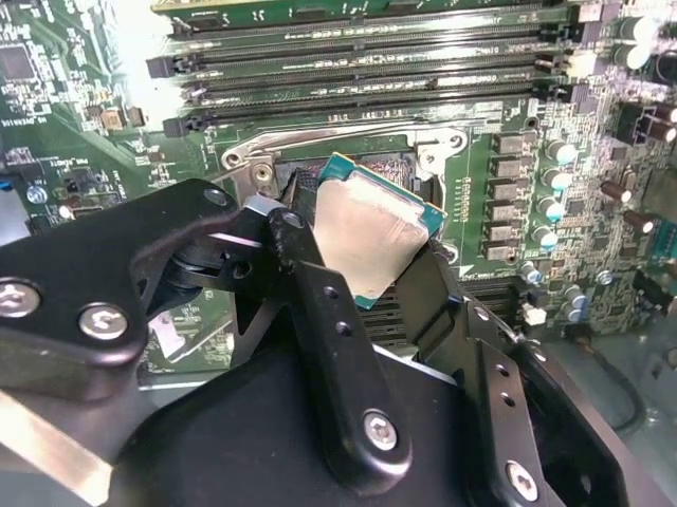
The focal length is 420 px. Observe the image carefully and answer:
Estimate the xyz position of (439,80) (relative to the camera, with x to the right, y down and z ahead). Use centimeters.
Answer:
(4.0, -6.7, 16.3)

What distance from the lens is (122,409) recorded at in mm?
59

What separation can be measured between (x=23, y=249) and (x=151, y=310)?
3.3 cm

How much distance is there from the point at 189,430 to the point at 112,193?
0.16 metres

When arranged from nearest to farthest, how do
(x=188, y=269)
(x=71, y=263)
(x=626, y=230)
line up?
(x=71, y=263) → (x=188, y=269) → (x=626, y=230)

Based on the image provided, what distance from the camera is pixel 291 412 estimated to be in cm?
6.5

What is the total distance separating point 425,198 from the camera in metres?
0.19

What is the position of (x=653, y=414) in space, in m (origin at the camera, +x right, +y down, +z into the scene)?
(0.144, 0.074, 0.189)

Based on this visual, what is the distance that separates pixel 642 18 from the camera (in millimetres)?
149

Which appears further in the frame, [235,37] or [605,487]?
[235,37]

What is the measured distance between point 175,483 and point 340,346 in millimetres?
33

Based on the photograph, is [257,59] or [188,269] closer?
[188,269]

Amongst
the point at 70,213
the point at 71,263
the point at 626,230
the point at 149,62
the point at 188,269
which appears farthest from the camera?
the point at 626,230

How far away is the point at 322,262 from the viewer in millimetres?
101

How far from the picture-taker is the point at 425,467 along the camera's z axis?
68mm

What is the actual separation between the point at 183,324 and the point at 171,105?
0.11 metres

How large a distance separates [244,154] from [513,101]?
0.11m

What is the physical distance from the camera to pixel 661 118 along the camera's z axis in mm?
167

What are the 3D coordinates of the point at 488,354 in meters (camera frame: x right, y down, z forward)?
(0.035, 0.024, 0.097)

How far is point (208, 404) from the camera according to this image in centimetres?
6.0

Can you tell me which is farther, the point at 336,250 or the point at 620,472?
the point at 336,250

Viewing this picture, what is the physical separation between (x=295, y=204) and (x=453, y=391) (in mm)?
68

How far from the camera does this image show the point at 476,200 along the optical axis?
0.19 metres
